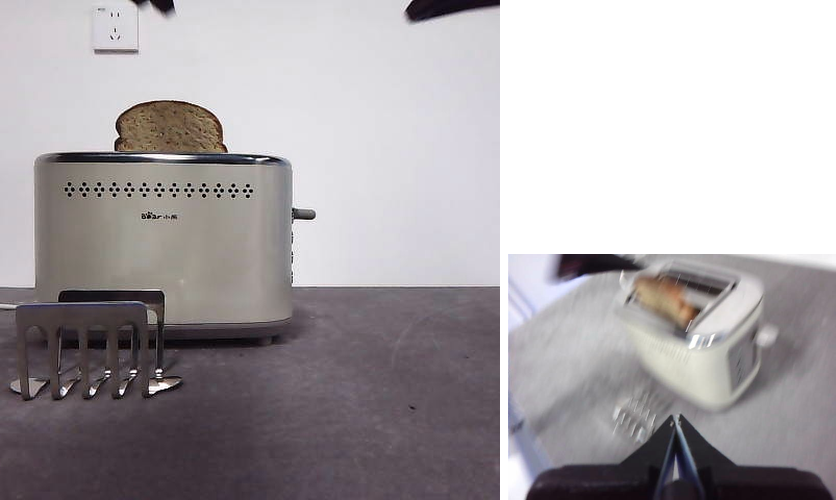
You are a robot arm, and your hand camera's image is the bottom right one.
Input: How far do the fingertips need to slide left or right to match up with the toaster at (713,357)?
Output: Right: 50 millimetres
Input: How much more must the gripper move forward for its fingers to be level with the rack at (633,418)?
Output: 303 millimetres
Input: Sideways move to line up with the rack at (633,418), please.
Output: Left: 86 millimetres
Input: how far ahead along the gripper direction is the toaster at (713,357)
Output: 198 millimetres
